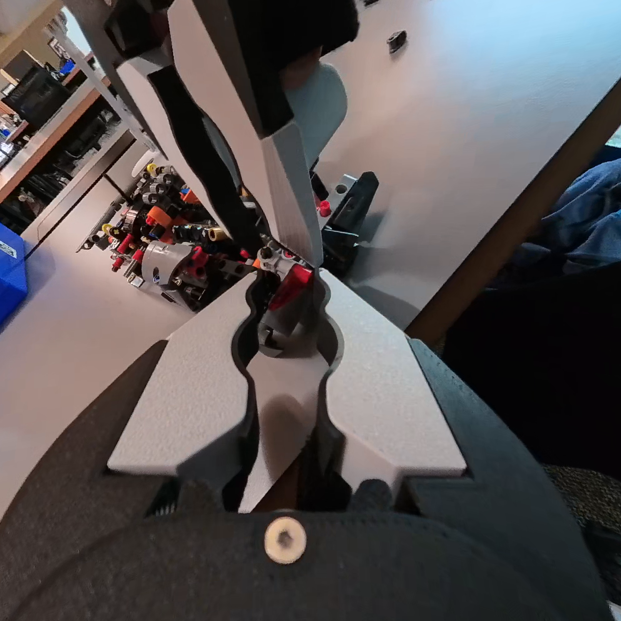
Input: How far away does the surface at (301,418) sit from the point where this was shot?
Output: Depth: 0.144 metres.
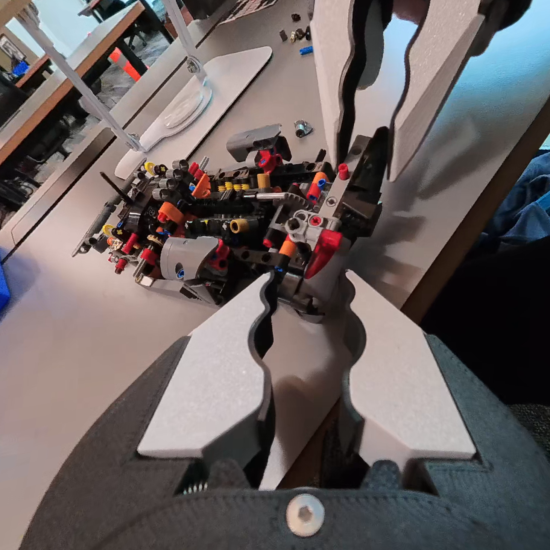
Input: How far away does the surface at (257,328) sit from the point where this was shot?
Output: Depth: 0.098 metres.
